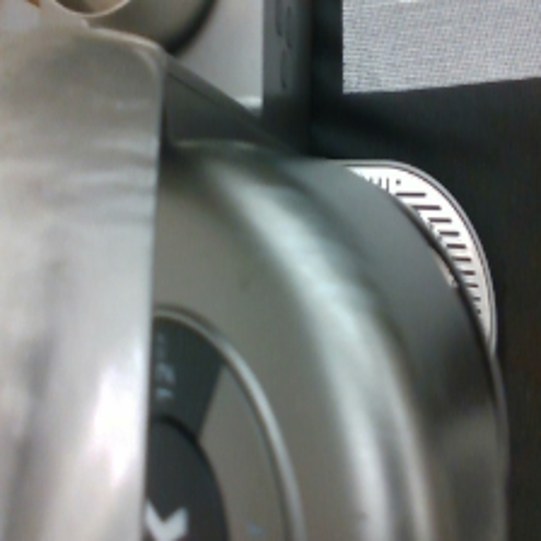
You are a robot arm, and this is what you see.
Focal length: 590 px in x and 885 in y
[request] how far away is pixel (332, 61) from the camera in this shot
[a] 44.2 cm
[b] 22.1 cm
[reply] a
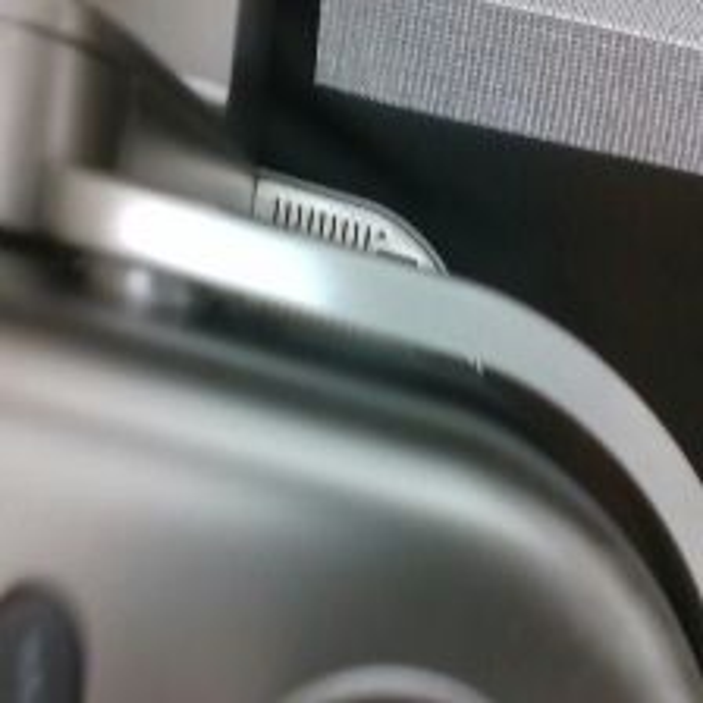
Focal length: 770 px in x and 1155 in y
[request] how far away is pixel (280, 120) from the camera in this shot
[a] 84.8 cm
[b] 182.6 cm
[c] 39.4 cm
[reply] c
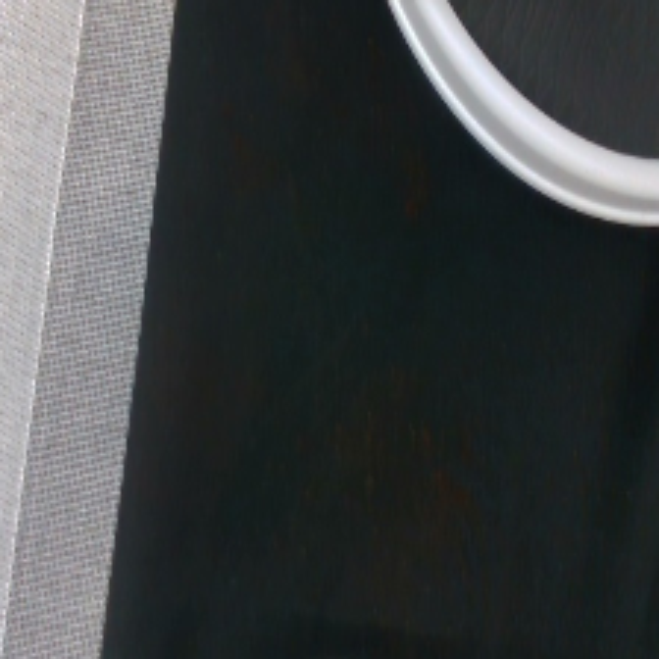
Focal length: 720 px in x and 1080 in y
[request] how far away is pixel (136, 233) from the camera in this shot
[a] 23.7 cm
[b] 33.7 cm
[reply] b
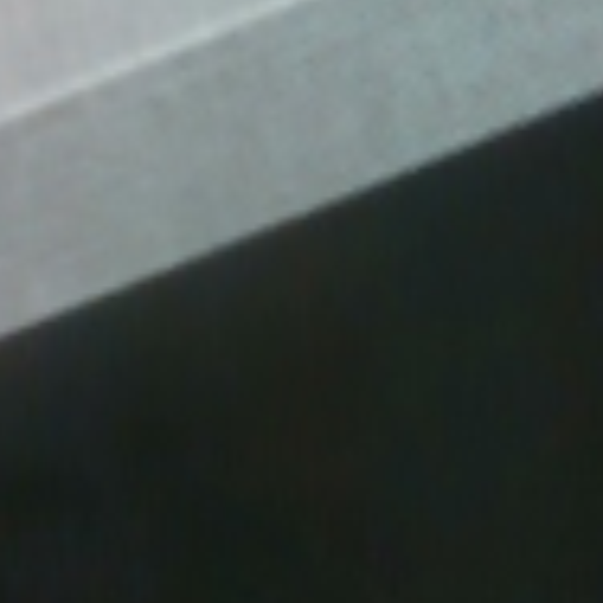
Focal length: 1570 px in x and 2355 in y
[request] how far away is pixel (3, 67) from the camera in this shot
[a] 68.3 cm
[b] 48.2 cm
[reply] b
